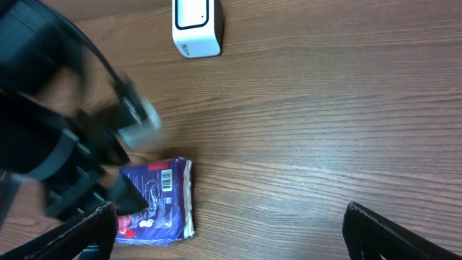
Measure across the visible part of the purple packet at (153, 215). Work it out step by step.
Real size ≈ 12.3 cm
Edges: (152, 163), (155, 245)
Size in pixels = sqrt((155 - 152)^2 + (245 - 163)^2) = 82 px
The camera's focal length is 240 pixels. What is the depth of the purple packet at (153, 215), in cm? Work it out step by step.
Depth = focal length * real size / size in pixels = 240 * 12.3 / 82 = 36.0 cm
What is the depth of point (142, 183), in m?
0.378
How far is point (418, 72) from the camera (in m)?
0.353
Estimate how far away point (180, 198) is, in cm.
35.5
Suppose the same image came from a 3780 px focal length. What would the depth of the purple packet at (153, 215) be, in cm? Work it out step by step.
Depth = focal length * real size / size in pixels = 3780 * 12.3 / 82 = 567.0 cm
